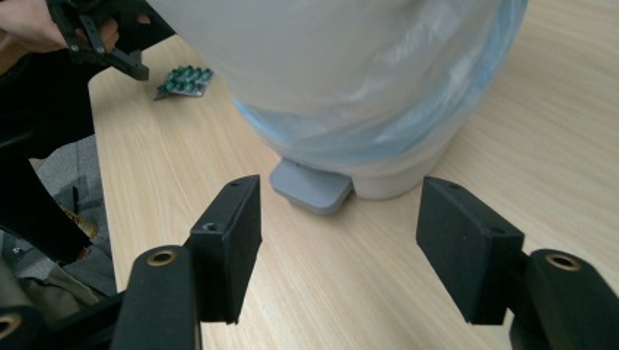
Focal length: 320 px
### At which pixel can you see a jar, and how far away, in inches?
Jar not visible

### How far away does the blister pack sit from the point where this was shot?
16.9 in

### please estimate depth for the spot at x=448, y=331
8.0 in

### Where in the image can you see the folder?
Folder not found

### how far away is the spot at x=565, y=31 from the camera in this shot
12.9 in

